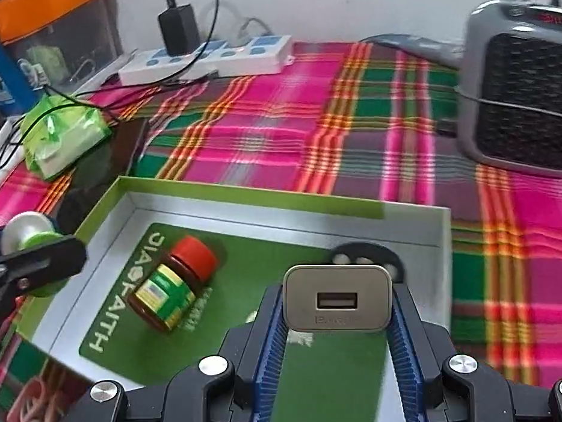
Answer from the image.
Shifting the red cap at (197, 257) which way, left or right in the camera view, would widen the horizontal gap between it and the grey fan heater?
Answer: left
Which should a helper touch first if told to work through the objects from left to right in this photo, the grey fan heater or the grey USB charger?
Answer: the grey USB charger
Is it false that the grey USB charger is closer to the camera than the red cap at (197, 257)?
Answer: no
If the wrist camera rolled 180 degrees about its lens axis, on which side of the red cap at (197, 257) would the grey USB charger appear, left or right?
Answer: left
